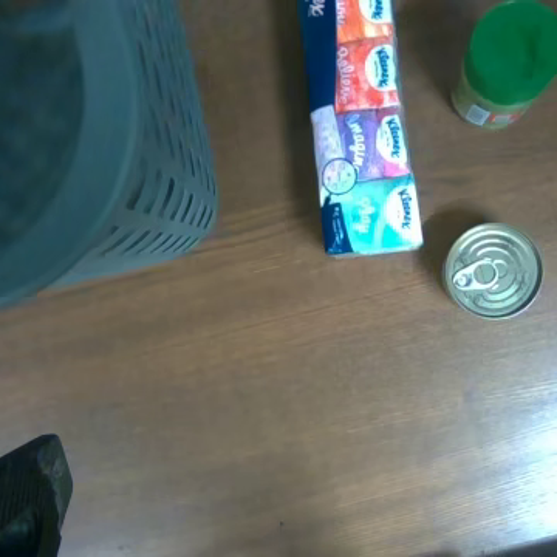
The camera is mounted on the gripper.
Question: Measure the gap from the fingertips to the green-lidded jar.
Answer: About 13.5 inches straight-line.

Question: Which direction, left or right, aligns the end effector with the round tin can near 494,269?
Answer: Right, as far as I can tell.

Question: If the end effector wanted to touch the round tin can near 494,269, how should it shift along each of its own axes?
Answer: Move the gripper 5.0 inches to the right, 3.5 inches down and 11.5 inches forward.

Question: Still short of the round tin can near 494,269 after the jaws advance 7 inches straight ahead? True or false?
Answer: True

